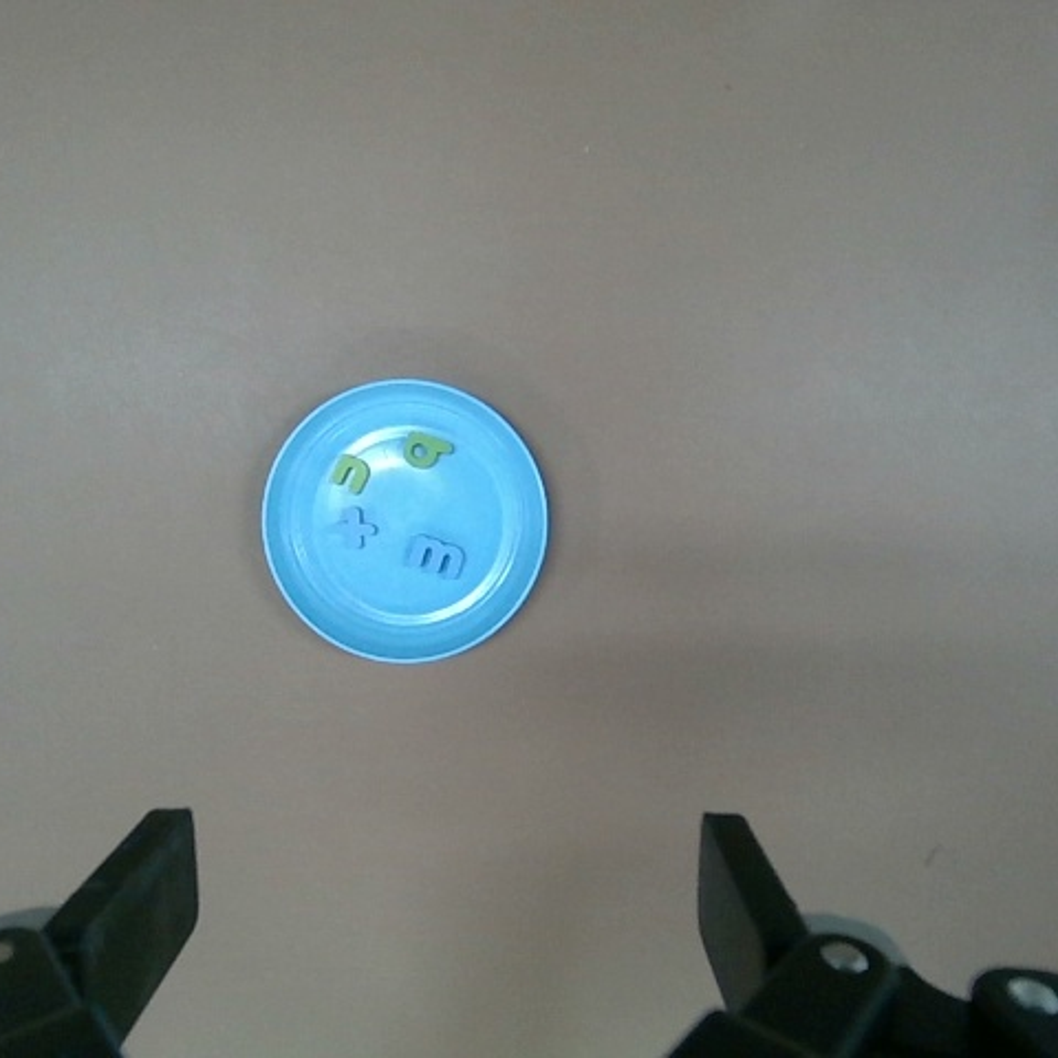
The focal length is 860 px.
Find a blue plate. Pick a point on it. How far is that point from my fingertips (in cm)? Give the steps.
Where the fingertips would meet: at (447, 861), depth ≈ 16.4 cm
Blue plate: at (402, 497), depth ≈ 61.8 cm
Ahead = object depth - fingertip depth = 61.8 - 16.4 = 45.4 cm
Right of the fingertips ≈ -6.1 cm
Down from the fingertips ≈ -9.2 cm
Total distance = √(ahead² + right² + down²) = √(45.4² + (-6.1)² + (-9.2)²) = 46.7 cm
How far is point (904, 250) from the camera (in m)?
0.620
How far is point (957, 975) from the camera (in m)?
0.686
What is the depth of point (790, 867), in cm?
66.9
